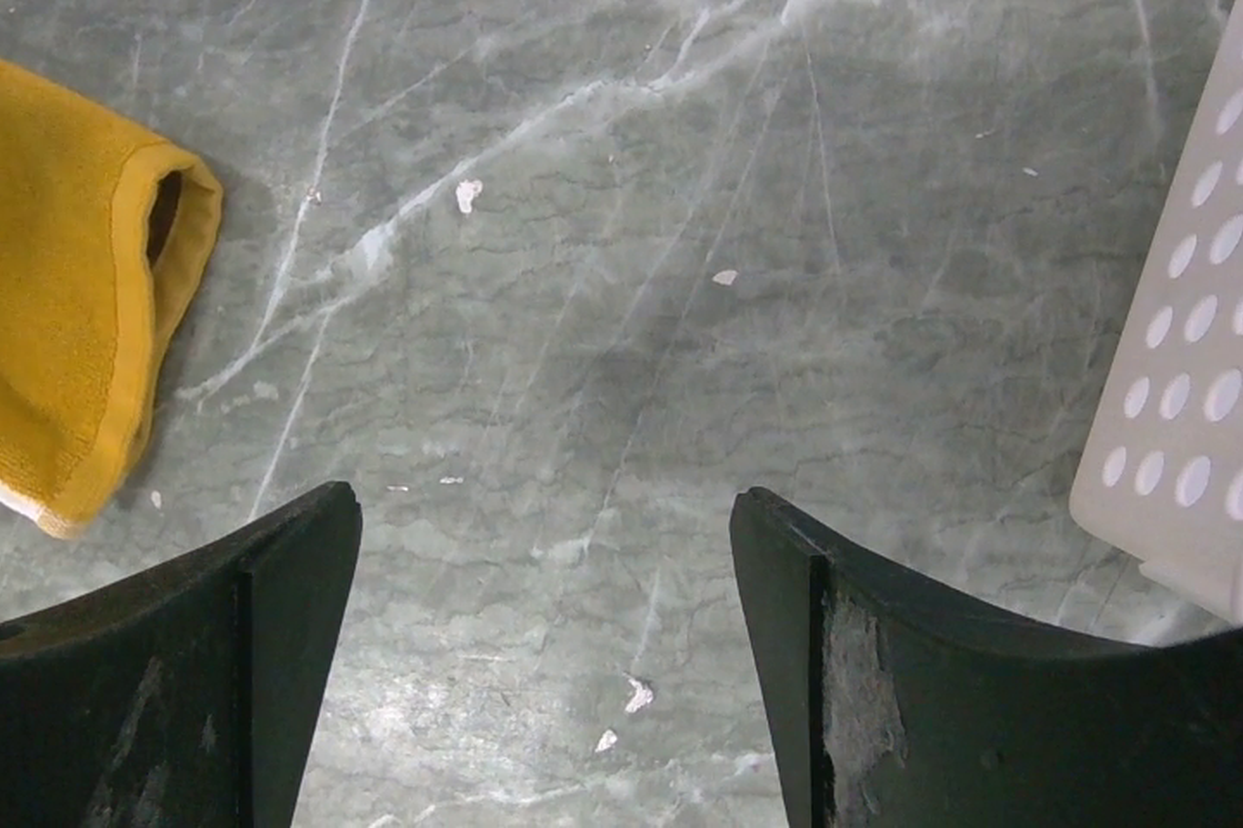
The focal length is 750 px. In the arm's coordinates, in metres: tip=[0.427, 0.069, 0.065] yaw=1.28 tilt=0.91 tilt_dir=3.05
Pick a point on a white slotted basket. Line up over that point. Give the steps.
White slotted basket: at (1181, 487)
Going straight down, the gripper lands at: (604, 481)
Gap right in the image ≈ 0.111 m
Gap up in the image ≈ 0.005 m
Image right, in the arm's axes = (cos(yaw), sin(yaw)) = (cos(1.28), sin(1.28)) = (0.287, 0.958)
Image up, in the arm's axes = (-sin(yaw), cos(yaw)) = (-0.958, 0.287)
Move = gap right · image right + gap up · image up = 0.111 · (0.287, 0.958) + 0.005 · (-0.958, 0.287) = (0.027, 0.108) m
New position = tip + move = (0.427, 0.069) + (0.027, 0.108) = (0.454, 0.177) m
Distance to move = √(0.027² + 0.108²) = 0.111 m
Lined up to begin with (within 0.02 m)? 0.111 ≥ 0.02, so no
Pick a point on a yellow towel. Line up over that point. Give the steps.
Yellow towel: at (12, 199)
Going straight down, the gripper lands at: (604, 481)
Gap right in the image ≈ -0.181 m
Gap up in the image ≈ 0.085 m
Image right, in the arm's axes = (cos(yaw), sin(yaw)) = (cos(1.28), sin(1.28)) = (0.287, 0.958)
Image up, in the arm's axes = (-sin(yaw), cos(yaw)) = (-0.958, 0.287)
Move = gap right · image right + gap up · image up = -0.181 · (0.287, 0.958) + 0.085 · (-0.958, 0.287) = (-0.133, -0.149) m
New position = tip + move = (0.427, 0.069) + (-0.133, -0.149) = (0.294, -0.080) m
Distance to move = √((-0.133)² + (-0.149)²) = 0.200 m
Lined up to begin with (within 0.02 m)? 0.200 ≥ 0.02, so no
